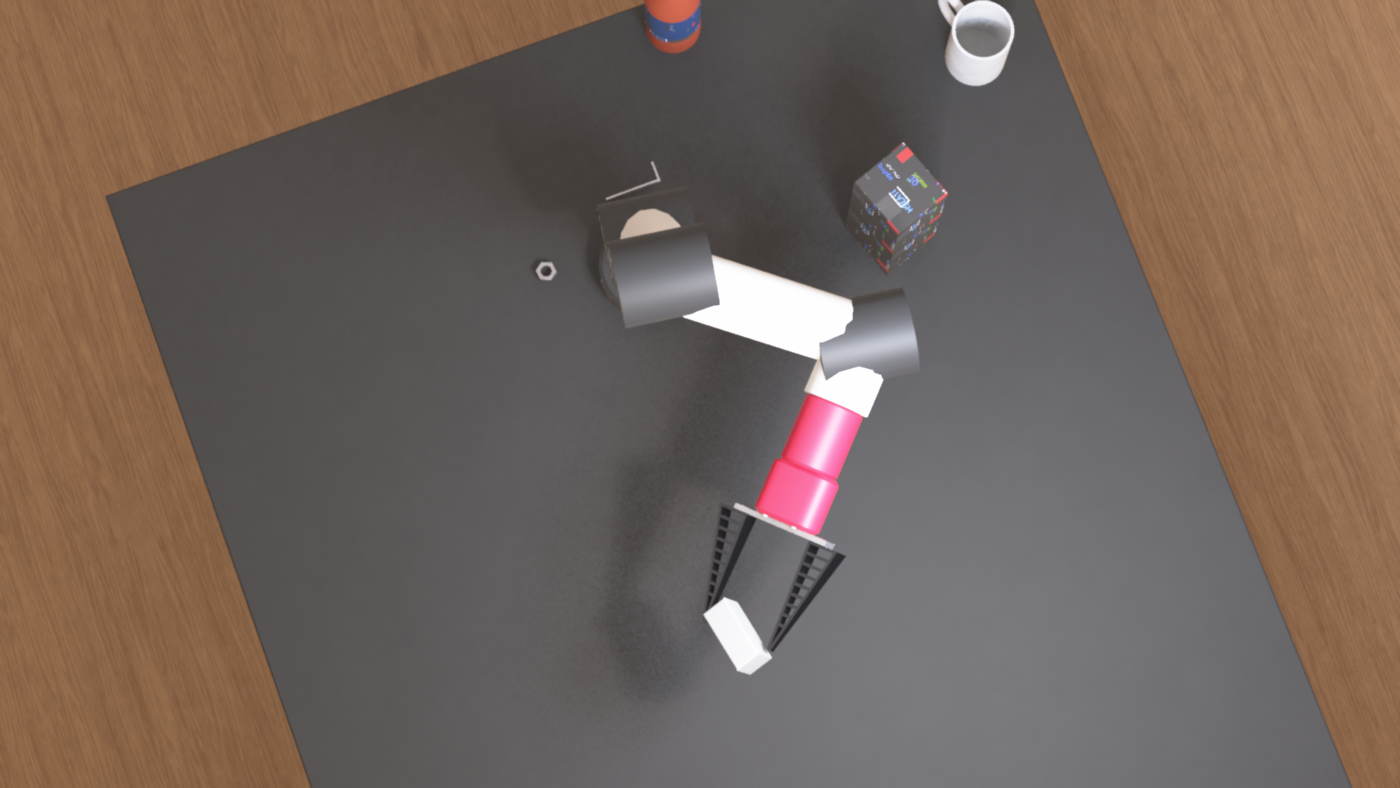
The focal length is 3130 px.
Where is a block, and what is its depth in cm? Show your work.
Position in the image: (737, 636)
Opposite edges: (717, 603), (757, 668)
Size in the image = sqrt((757 - 717)**2 + (668 - 603)**2) = 76 px
Actual size ~ 7.6 cm
Distance = focal length * actual size / size in the image = 3130 * 7.6 / 76 = 313.0 cm
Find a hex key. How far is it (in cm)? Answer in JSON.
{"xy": [640, 186], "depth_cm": 341.5}
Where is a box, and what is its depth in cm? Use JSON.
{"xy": [895, 208], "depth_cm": 319.9}
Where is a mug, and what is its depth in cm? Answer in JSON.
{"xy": [977, 40], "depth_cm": 344.2}
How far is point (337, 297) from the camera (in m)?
3.398
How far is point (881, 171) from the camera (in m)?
3.205
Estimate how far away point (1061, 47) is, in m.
4.421
